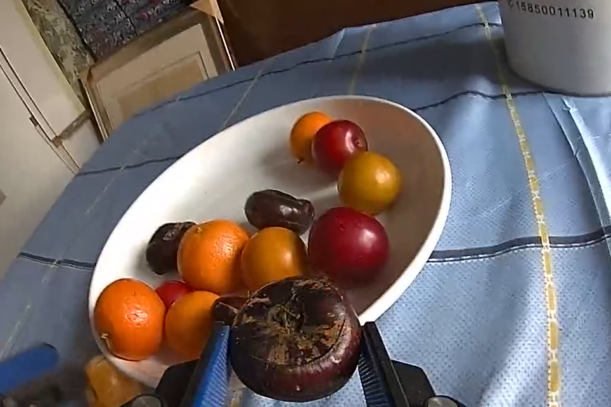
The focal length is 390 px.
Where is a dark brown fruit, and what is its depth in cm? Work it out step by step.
Location: (295, 338)
Opposite edges: (231, 335), (358, 343)
Size in pixels = √((358 - 231)² + (343 - 335)²) = 127 px
True size ≈ 3.8 cm
Distance = focal length · true size / size in pixels = 390 · 3.8 / 127 = 11.7 cm
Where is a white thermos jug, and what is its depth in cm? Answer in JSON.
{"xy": [570, 38], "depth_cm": 21.9}
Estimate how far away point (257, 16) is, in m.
1.04
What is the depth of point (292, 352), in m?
0.11
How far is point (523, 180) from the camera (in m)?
0.21
